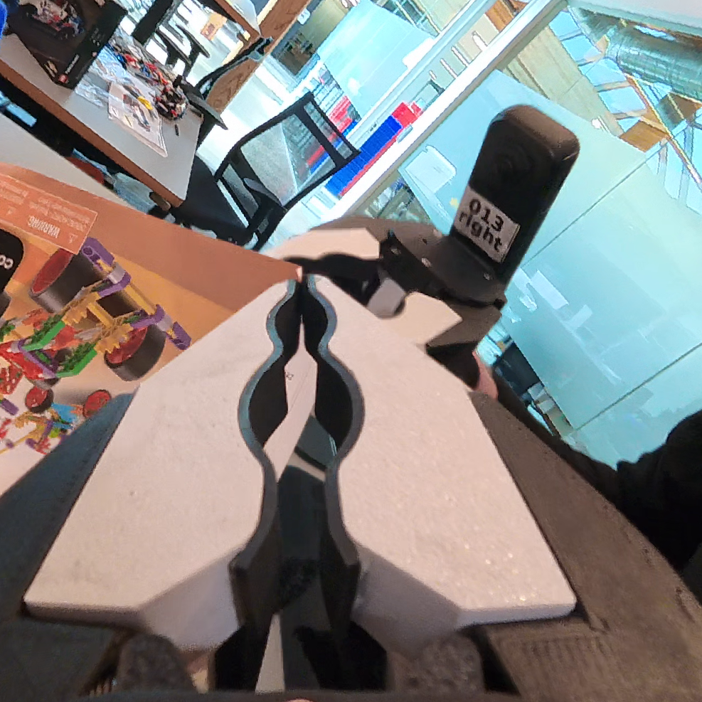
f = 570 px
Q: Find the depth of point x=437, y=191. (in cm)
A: around 386.2 cm
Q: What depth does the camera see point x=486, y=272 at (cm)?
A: around 33.4 cm
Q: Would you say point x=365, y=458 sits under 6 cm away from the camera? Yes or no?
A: no
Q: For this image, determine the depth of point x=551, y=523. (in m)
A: around 0.076 m
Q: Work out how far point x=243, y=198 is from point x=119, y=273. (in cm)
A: around 242.4 cm
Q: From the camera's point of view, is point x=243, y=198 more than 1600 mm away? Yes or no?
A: yes
